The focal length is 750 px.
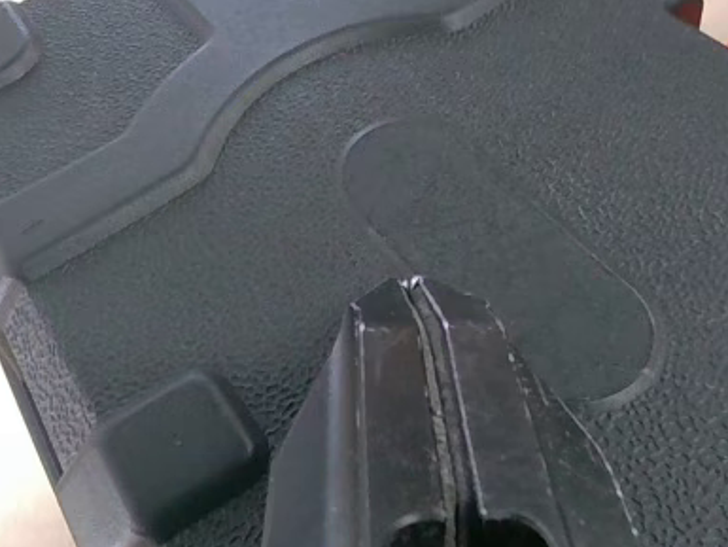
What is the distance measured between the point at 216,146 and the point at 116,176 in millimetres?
18

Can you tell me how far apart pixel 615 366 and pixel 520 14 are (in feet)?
0.228

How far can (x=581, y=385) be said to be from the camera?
0.111 metres

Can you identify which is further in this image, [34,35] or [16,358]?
[34,35]

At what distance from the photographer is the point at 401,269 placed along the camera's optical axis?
0.424 ft

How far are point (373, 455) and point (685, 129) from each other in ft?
0.341

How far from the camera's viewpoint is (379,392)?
0.073 metres

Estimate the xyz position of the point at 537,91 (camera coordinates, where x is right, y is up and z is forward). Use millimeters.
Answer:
(30, 31, 129)

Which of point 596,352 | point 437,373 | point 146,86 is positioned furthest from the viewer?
point 146,86

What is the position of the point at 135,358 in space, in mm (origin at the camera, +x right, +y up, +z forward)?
(-33, -12, 108)

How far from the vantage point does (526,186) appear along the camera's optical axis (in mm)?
137

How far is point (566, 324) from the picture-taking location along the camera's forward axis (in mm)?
118

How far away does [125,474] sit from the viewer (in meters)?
0.097

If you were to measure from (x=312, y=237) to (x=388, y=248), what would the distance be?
1.6cm

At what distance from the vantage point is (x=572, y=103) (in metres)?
0.127

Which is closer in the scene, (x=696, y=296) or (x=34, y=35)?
(x=696, y=296)

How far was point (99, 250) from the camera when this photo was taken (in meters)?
0.118

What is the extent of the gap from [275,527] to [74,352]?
5.4 cm

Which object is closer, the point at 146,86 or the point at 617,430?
the point at 617,430

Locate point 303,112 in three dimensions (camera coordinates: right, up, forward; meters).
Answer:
(-0.011, 0.029, 0.133)

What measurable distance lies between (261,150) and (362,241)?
0.024 m

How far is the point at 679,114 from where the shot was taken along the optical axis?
14.1cm

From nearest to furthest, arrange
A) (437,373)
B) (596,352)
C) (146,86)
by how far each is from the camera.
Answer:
(437,373)
(596,352)
(146,86)
